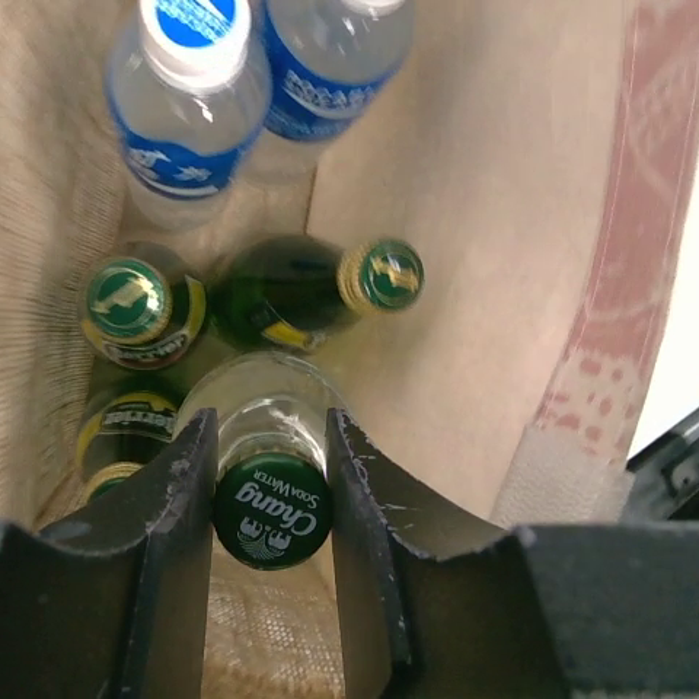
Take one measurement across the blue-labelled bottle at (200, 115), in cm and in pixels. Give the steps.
True span ≈ 5.4 cm
Edges: (112, 115), (264, 115)
Span in pixels = 264 - 112 = 152 px
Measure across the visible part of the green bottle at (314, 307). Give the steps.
True span ≈ 5.0 cm
Edges: (313, 349), (318, 240)
Span in pixels = sqrt((318 - 313)^2 + (349 - 240)^2) = 109 px
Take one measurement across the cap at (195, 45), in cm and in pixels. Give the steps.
True span ≈ 3.0 cm
Edges: (143, 45), (246, 45)
Span in pixels = 246 - 143 = 103 px
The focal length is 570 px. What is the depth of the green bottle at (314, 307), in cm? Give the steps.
Depth = focal length * true span / span in pixels = 570 * 5.0 / 109 = 26.1 cm
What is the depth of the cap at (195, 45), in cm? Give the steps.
Depth = focal length * true span / span in pixels = 570 * 3.0 / 103 = 16.6 cm
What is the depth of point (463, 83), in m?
0.239
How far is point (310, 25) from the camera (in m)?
0.201
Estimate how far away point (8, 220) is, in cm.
18.3
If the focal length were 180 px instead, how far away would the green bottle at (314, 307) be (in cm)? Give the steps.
Depth = focal length * true span / span in pixels = 180 * 5.0 / 109 = 8.3 cm
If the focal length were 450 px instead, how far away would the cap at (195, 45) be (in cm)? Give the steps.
Depth = focal length * true span / span in pixels = 450 * 3.0 / 103 = 13.1 cm
